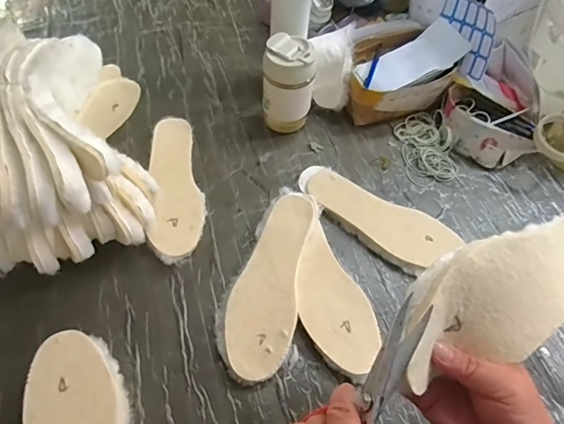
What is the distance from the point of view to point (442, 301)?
11.44 inches

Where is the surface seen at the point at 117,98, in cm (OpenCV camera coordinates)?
(-24.4, -16.7, 61.5)

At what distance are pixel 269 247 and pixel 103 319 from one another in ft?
0.776

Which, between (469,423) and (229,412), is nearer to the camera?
(469,423)

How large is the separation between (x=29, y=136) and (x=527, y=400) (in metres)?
0.482

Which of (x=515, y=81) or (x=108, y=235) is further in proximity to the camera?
(x=515, y=81)

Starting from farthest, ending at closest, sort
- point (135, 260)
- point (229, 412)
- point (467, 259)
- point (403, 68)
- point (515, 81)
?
point (515, 81)
point (403, 68)
point (135, 260)
point (229, 412)
point (467, 259)

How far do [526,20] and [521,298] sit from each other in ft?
2.294

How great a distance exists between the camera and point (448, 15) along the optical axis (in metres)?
0.733

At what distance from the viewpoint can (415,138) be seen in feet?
2.418

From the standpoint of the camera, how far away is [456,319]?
12.03 inches

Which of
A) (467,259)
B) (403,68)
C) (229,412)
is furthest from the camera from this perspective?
(403,68)

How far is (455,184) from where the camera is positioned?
699mm

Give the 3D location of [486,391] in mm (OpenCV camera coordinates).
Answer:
(136, 119, 291)

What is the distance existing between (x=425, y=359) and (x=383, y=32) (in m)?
0.620

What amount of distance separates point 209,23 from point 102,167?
553mm

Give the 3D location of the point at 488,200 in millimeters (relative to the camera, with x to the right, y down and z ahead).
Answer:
(332, -19, 689)

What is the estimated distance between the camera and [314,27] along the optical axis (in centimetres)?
78.8

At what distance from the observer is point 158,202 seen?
63.0 cm

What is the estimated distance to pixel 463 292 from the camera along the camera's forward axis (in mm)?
296

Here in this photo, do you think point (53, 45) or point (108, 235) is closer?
point (53, 45)

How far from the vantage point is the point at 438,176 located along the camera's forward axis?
70.3 cm

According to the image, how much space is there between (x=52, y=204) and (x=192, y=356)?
0.255 metres
